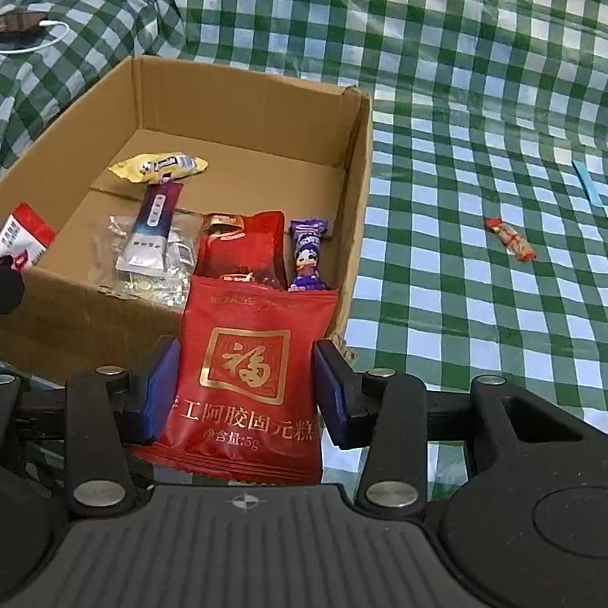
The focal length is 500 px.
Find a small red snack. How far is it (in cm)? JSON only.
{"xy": [238, 247], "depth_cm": 43.6}
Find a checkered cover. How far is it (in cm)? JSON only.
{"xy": [522, 26], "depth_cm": 65.6}
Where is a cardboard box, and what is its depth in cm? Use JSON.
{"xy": [283, 143], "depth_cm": 58.2}
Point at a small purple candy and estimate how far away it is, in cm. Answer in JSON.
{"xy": [308, 233], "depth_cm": 45.8}
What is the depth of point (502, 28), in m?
0.669
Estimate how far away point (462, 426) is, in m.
0.087
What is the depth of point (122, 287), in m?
0.413
